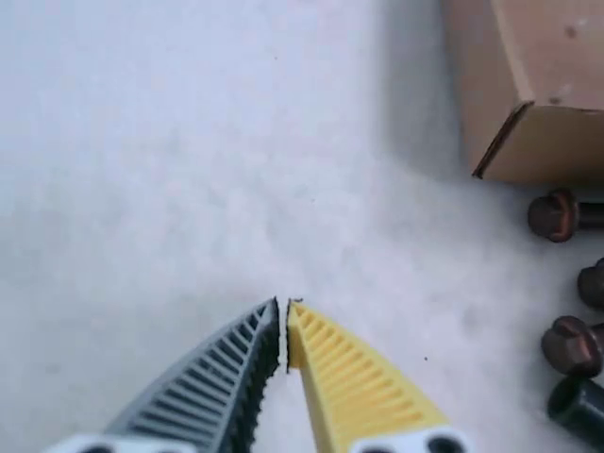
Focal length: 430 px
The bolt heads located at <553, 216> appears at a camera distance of 16.2 cm.
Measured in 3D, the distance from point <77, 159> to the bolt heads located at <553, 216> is 19.7 cm.
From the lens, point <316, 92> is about 20.1 cm away.
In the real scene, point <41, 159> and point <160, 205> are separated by 5.9 cm, point to point.
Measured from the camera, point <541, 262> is 17.0 cm away.
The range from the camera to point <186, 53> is 21.0 cm.
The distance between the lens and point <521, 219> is 17.6 cm.
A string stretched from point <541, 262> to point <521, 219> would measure 1.9 cm.
